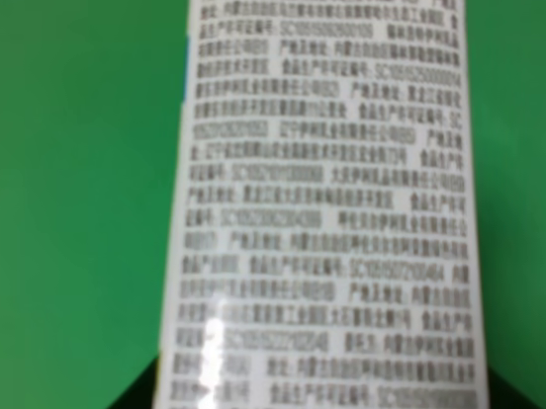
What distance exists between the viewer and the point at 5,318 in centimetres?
24.9

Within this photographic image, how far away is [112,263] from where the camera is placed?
0.256 m

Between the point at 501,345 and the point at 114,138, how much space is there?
0.189m

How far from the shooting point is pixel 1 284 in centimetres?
25.3

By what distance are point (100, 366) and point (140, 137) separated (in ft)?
0.327

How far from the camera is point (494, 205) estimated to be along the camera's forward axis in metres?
0.266

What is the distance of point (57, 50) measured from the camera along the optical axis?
283 mm

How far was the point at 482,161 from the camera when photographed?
0.890 feet

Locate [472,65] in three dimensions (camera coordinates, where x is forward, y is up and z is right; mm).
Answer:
(284, 65, 93)

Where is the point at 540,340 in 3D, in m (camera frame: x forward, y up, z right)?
(0.250, -0.056, 0.111)

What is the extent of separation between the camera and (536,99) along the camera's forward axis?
28.0 cm

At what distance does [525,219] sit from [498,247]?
18 mm

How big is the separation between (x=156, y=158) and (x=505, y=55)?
170 millimetres

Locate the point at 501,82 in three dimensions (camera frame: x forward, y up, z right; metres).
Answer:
(0.282, 0.057, 0.106)

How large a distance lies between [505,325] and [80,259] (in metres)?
0.181

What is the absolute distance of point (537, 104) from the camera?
0.916 feet

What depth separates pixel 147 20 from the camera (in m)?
0.289
